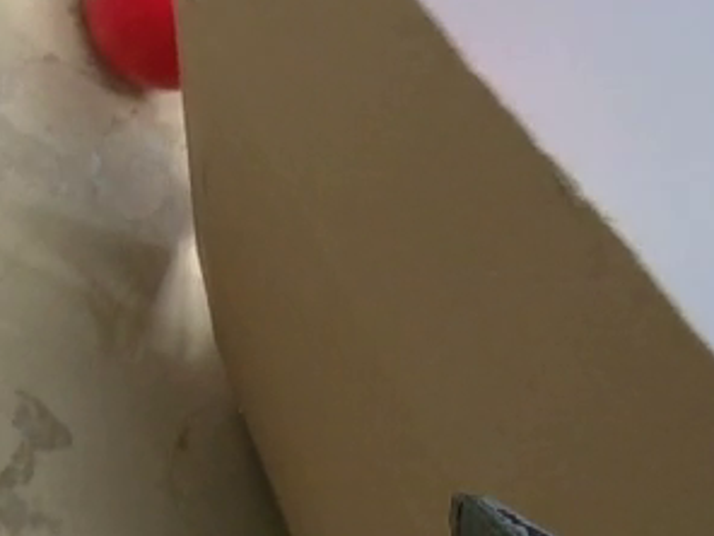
Taking depth into account, point (x=606, y=150) and point (x=628, y=20) are 12.8 centimetres apart.
The camera sees point (x=121, y=414) at a depth of 41.1 centimetres.
Point (x=88, y=78) has a depth from the camera of 45.0 centimetres.
Point (x=628, y=20) appears at a camera distance of 54.7 centimetres.
Measured from the camera, the farther of point (x=606, y=150) and point (x=133, y=380) is point (x=606, y=150).
Seen from the camera, point (x=157, y=261) lies at a depth of 45.6 centimetres.
